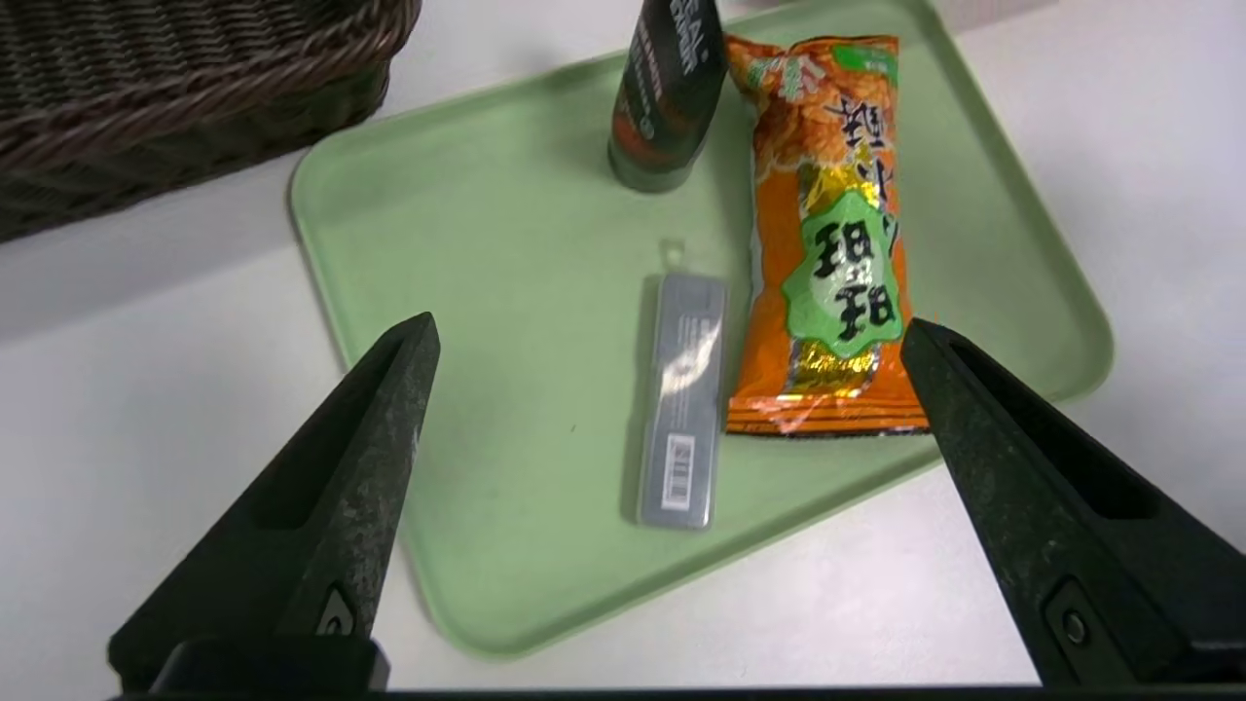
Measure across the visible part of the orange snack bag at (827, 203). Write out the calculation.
True size: about 19.7 cm
Edge pixels: (827, 37), (827, 434)
Size in pixels = 434 - 37 = 397 px
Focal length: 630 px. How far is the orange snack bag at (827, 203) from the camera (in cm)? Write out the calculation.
Depth = focal length * true size / size in pixels = 630 * 19.7 / 397 = 31.3 cm
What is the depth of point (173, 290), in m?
0.305
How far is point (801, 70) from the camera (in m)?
0.299
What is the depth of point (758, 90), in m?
0.304
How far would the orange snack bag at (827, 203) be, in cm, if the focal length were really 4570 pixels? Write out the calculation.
Depth = focal length * true size / size in pixels = 4570 * 19.7 / 397 = 226.8 cm
